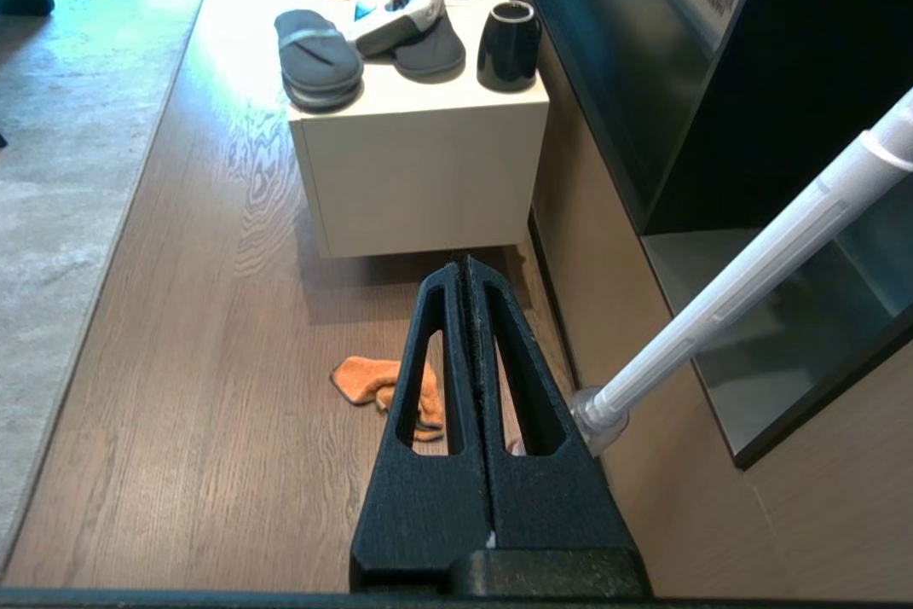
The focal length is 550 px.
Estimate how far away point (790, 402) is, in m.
0.502
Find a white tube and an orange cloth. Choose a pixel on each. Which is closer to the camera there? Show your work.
White tube: pixel (877, 159), depth ≈ 32.4 cm
Orange cloth: pixel (366, 377), depth ≈ 95.7 cm
Compare the depths: 32.4 < 95.7
Closer: white tube
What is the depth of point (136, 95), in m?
1.529
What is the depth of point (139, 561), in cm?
79.6
